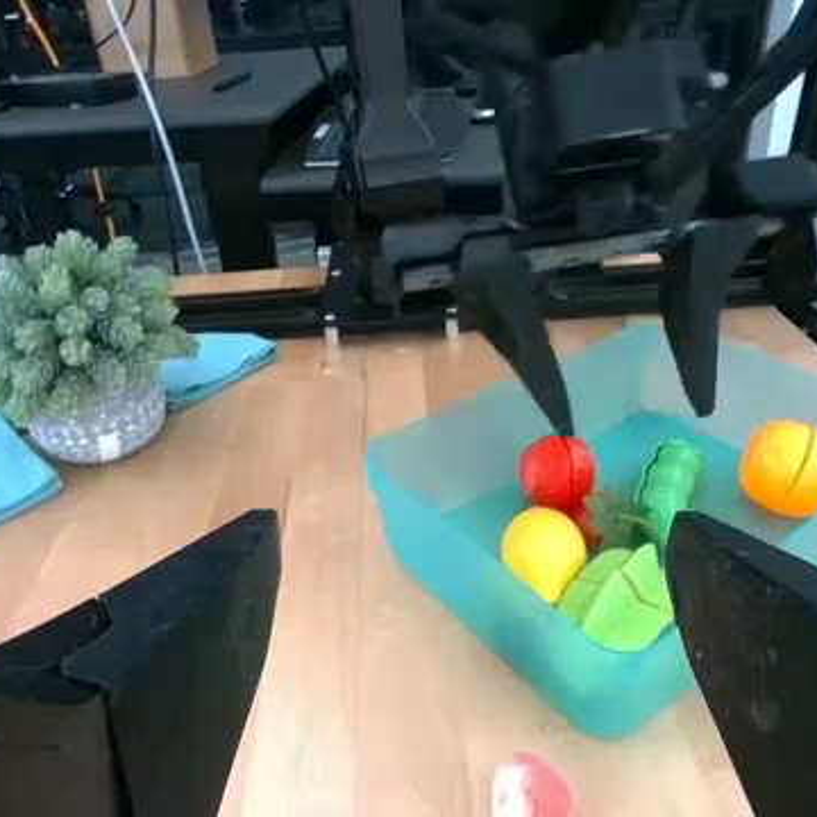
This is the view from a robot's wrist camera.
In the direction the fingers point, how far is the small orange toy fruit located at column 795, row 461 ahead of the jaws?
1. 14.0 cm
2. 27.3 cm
2
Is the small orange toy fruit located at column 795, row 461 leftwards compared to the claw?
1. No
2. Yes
1
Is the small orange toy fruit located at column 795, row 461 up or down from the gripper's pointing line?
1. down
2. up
1
